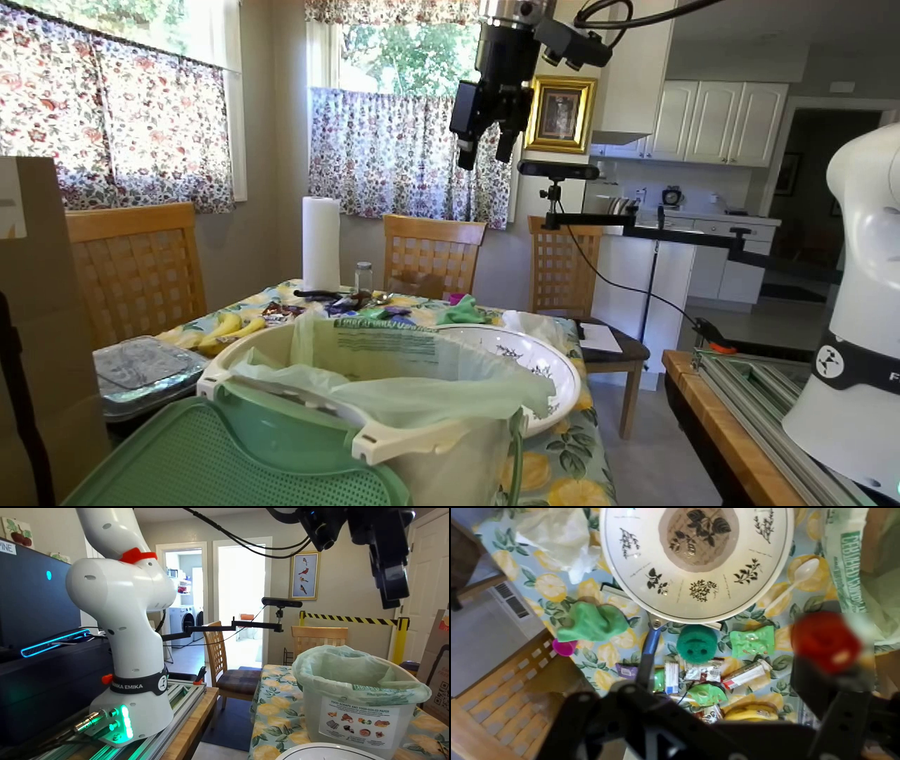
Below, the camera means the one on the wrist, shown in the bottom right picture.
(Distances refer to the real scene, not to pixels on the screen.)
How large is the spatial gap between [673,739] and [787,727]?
4.3 cm

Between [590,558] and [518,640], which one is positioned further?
[518,640]

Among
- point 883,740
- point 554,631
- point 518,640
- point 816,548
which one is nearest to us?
point 883,740

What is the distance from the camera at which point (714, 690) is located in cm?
71.6

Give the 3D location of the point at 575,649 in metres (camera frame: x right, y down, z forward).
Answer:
(-0.289, 0.044, 0.735)

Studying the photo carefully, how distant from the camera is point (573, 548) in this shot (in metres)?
0.50

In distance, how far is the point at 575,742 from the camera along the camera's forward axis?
83 mm

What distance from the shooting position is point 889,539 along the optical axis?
1.427ft

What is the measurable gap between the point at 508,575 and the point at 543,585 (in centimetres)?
8.8

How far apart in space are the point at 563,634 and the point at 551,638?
47.5 centimetres

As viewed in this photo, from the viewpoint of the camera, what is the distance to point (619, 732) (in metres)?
0.12

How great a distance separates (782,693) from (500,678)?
34.89 inches

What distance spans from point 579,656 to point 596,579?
0.865 feet

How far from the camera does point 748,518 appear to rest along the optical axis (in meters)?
0.46

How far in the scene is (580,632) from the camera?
64.0 centimetres

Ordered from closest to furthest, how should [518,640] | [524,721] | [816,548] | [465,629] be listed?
[816,548] < [524,721] < [465,629] < [518,640]

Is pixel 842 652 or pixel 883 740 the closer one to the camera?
pixel 883 740

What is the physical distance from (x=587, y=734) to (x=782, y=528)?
440 millimetres

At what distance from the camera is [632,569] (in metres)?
0.52

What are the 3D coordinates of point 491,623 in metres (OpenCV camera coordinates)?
(-1.109, -0.067, 1.549)

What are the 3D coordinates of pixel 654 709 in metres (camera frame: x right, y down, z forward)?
(-0.008, 0.027, 0.093)

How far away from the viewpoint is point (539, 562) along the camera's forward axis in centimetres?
59.3

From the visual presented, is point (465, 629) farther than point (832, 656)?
Yes
